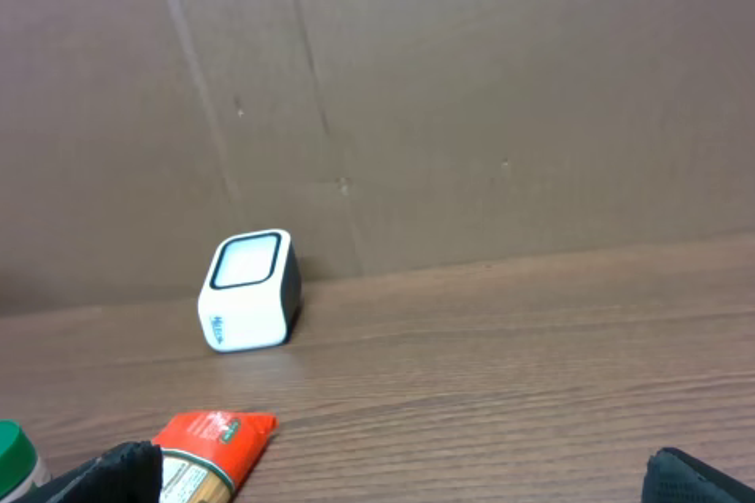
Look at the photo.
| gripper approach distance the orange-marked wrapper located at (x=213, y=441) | 207 mm |
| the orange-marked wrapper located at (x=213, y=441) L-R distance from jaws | left by 133 mm |
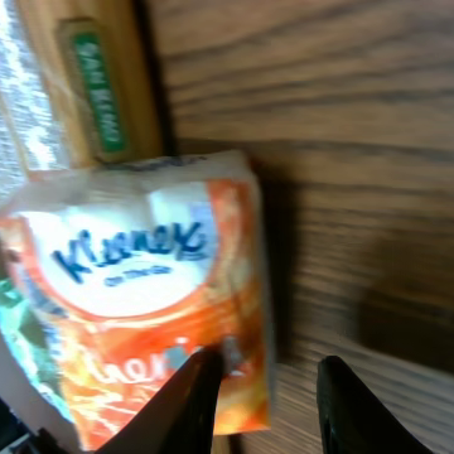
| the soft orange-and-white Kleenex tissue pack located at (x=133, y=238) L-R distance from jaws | left by 27 mm |
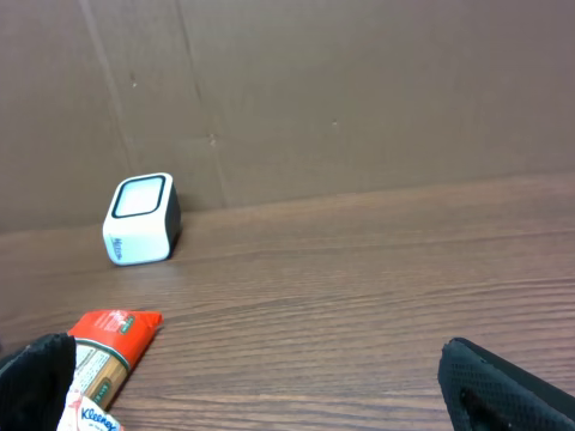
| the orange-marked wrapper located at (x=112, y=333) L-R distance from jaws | left by 135 mm |
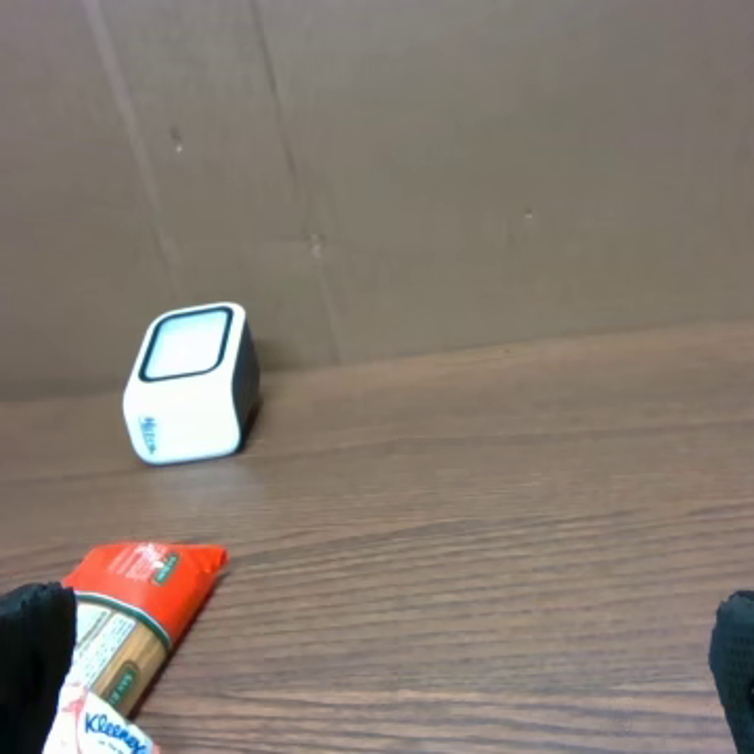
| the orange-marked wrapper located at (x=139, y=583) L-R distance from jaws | left by 135 mm |
